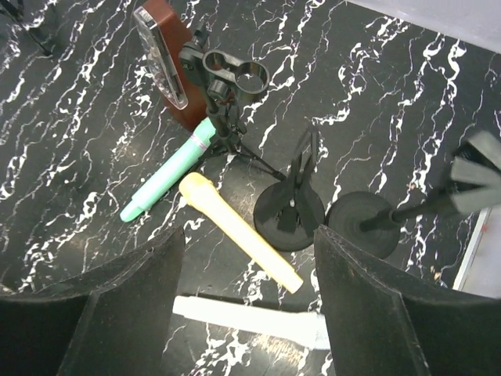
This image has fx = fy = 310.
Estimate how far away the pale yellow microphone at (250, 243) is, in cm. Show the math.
True size: about 23.2 cm
Edge pixels: (184, 177), (297, 290)
Size in the image = sqrt((297 - 184)^2 + (290 - 177)^2) = 160 px
Depth = focal length * true size / size in the image = 310 * 23.2 / 160 = 45.0 cm
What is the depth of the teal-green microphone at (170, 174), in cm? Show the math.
True size: about 3.1 cm
Edge pixels: (162, 166), (177, 180)
Size in the image = sqrt((177 - 162)^2 + (180 - 166)^2) = 21 px
Depth = focal length * true size / size in the image = 310 * 3.1 / 21 = 45.8 cm
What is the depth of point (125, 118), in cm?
53.7
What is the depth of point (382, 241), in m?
0.450
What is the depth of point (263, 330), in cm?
42.4
